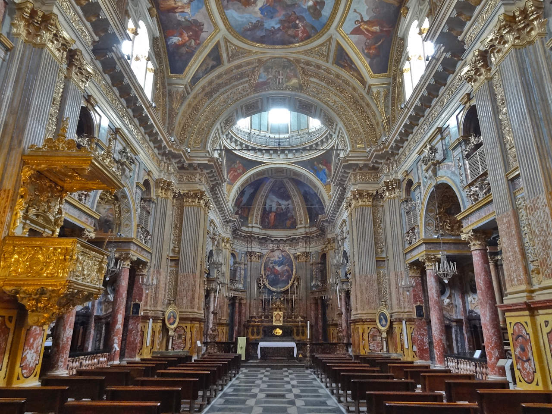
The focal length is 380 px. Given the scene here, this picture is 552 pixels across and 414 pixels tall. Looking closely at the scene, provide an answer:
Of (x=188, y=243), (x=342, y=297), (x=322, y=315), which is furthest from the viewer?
(x=322, y=315)

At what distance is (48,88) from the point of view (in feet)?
25.8

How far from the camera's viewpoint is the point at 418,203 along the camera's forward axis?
14.2 meters

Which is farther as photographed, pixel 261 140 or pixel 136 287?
pixel 261 140

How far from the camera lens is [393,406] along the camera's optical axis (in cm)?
485

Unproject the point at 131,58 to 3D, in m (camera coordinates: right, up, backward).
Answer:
(-5.23, 5.39, -13.82)

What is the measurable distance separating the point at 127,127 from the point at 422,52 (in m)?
11.3

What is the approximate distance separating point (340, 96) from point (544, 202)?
13.7 meters

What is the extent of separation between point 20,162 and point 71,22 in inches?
153

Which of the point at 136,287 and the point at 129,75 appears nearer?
the point at 129,75

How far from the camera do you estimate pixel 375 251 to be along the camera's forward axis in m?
17.6

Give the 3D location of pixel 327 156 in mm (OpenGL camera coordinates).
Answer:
(3734, 3671, -27922)

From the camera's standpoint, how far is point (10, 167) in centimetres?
677

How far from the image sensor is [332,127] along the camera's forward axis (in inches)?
856

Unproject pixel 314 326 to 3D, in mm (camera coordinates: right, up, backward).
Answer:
(2979, -9204, -29500)

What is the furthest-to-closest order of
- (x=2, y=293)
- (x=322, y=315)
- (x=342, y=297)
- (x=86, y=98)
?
(x=322, y=315)
(x=342, y=297)
(x=86, y=98)
(x=2, y=293)

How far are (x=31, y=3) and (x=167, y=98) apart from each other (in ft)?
33.9

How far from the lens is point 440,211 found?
43.8 feet

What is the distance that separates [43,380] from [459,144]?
11534mm

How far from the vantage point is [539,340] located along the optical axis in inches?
268

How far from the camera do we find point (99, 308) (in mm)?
16719

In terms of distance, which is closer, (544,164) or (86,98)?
(544,164)

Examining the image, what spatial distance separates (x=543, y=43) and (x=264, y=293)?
86.3 feet
